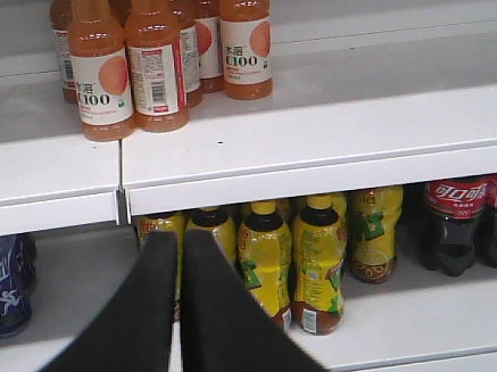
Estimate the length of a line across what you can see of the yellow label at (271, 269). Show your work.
True span ≈ 5.7 cm
Edges: (242, 269), (288, 269)
Span in the image = 288 - 242 = 46 px
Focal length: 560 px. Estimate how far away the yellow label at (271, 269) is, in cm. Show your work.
Depth = focal length * true span / span in the image = 560 * 5.7 / 46 = 69.4 cm
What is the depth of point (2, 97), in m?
0.815
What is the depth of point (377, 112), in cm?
66.4
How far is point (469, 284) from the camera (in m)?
0.807
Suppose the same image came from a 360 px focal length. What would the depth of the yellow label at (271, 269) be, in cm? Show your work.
Depth = focal length * true span / span in the image = 360 * 5.7 / 46 = 44.6 cm
